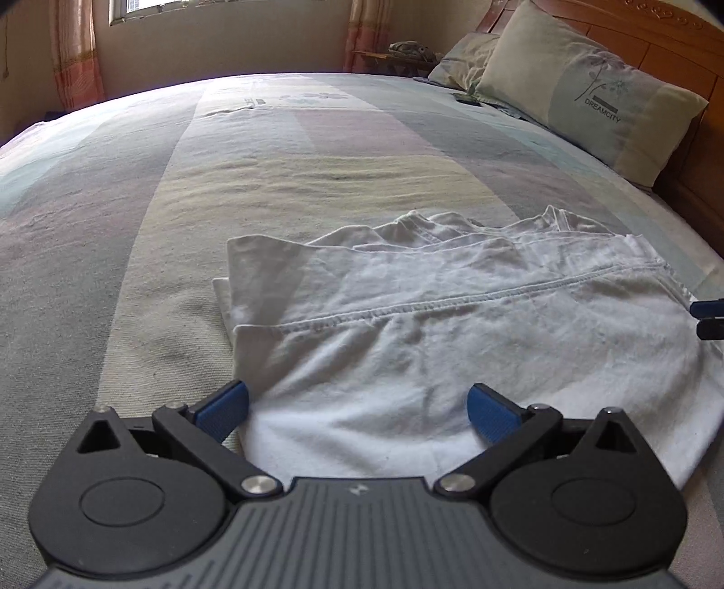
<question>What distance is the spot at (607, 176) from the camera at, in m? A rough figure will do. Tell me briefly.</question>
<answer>0.57 m, roughly.</answer>
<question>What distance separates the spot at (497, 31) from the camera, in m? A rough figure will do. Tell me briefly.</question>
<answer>About 1.02 m.</answer>
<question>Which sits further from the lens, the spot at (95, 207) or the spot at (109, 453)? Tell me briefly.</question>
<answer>It would be the spot at (95, 207).</answer>
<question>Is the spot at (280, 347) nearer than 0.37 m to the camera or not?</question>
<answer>yes</answer>
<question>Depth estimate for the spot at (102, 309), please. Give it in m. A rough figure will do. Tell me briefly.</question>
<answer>Looks like 0.17 m.</answer>
